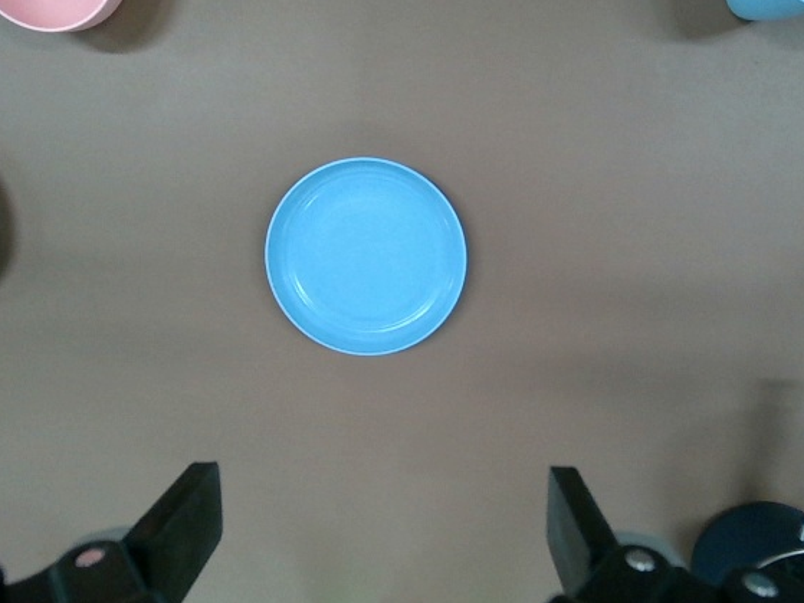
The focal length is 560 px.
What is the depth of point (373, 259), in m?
0.565
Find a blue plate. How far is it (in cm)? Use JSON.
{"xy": [366, 256], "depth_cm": 56.4}
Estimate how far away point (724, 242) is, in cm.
55.6
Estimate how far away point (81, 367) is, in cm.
60.2
